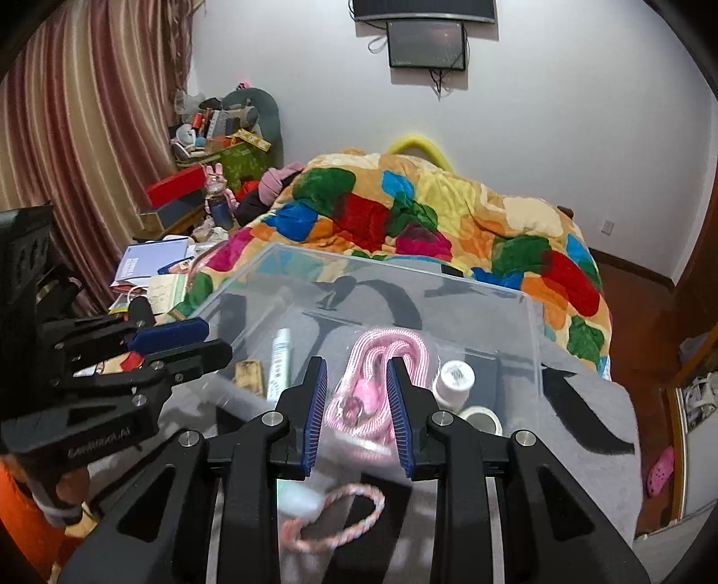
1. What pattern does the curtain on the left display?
Vertical stripes
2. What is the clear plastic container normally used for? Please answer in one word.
Storage
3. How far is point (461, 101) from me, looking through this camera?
I'd estimate 1.106 m.
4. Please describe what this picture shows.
The picture shows black gripper jaws in front of a clear plastic box of small items, including a coiled pink cord, on a bed with a colorful blanket in a cluttered bedroom.
